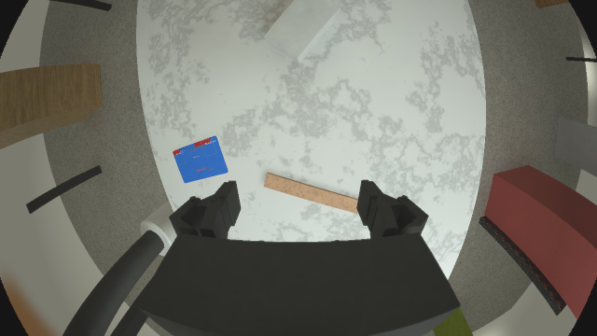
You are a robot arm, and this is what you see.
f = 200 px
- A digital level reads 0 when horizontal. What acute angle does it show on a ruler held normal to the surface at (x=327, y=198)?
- 90 degrees.
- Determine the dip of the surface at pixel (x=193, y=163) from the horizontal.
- 0 degrees.
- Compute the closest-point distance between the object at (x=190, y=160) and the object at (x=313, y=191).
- 0.05 meters.
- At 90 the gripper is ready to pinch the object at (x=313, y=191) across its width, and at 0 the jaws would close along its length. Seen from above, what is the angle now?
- 16 degrees.
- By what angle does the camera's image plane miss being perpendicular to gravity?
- 20 degrees.
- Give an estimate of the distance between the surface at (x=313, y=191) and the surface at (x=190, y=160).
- 0.18 meters.
